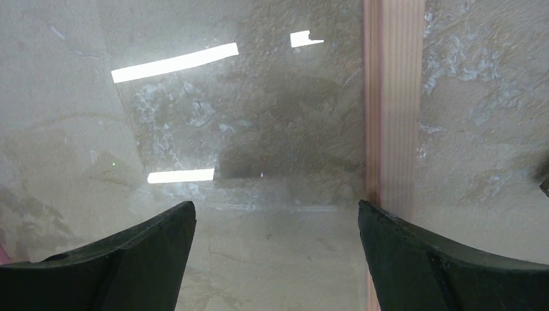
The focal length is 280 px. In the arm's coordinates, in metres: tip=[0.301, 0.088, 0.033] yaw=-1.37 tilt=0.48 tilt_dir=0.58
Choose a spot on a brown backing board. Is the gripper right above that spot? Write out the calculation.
Brown backing board: at (393, 16)
Spot straight below the gripper: (282, 192)
Gap right in the picture ≈ 0.048 m
Gap up in the picture ≈ 0.092 m
Picture right, in the arm's axes = (cos(yaw), sin(yaw)) = (cos(-1.37), sin(-1.37)) = (0.199, -0.980)
Picture up, in the arm's axes = (-sin(yaw), cos(yaw)) = (0.980, 0.199)
Move = gap right × picture right + gap up × picture up = 0.048 × (0.199, -0.980) + 0.092 × (0.980, 0.199) = (0.100, -0.029) m
Target = tip + move = (0.301, 0.088) + (0.100, -0.029) = (0.401, 0.059) m
Length of the move = √(0.100² + (-0.029)²) = 0.104 m
Lined up (within 0.02 m)? 0.104 ≥ 0.02, so no
